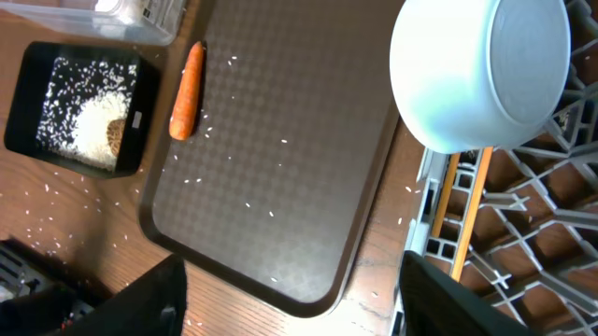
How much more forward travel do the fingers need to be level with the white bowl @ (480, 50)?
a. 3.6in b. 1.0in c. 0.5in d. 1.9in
a
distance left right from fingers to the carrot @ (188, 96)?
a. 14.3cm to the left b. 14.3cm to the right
a
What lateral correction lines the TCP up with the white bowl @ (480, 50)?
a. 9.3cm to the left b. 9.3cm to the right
b
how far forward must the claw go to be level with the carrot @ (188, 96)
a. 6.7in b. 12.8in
b
